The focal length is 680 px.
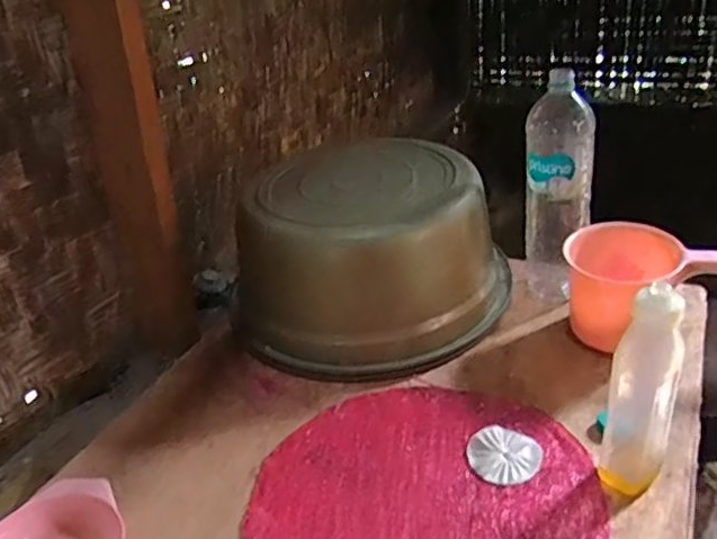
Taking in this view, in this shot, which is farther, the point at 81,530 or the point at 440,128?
the point at 440,128

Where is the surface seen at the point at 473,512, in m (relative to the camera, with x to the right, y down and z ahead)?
(0.114, 0.240, 0.675)

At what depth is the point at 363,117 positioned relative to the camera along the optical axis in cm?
162.9

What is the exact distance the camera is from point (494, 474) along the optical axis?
70.8 centimetres

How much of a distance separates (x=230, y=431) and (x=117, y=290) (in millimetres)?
348

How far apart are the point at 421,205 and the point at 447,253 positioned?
7.2 centimetres

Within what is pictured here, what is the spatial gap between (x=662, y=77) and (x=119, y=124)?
60.77 inches

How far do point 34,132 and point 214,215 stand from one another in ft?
1.231

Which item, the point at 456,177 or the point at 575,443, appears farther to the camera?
the point at 456,177

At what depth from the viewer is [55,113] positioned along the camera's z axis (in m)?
0.897

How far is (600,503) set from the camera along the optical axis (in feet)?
2.188

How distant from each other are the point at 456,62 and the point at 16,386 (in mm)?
1525

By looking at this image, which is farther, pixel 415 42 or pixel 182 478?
pixel 415 42

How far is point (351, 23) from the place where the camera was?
4.902 feet

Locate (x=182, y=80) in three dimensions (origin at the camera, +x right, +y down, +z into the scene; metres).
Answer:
(-0.278, -0.299, 1.073)

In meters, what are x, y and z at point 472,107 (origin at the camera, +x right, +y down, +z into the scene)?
(0.348, -0.496, 2.060)

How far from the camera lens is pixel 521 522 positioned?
65.8cm

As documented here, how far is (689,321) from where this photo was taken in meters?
0.891

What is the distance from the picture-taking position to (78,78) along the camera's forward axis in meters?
0.885

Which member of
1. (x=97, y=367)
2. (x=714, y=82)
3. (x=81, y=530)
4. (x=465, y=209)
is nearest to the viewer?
(x=81, y=530)

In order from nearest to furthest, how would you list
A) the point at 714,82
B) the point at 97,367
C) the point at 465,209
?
the point at 465,209, the point at 97,367, the point at 714,82

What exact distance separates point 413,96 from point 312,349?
1194mm

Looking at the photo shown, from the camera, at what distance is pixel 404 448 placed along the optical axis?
0.757 metres
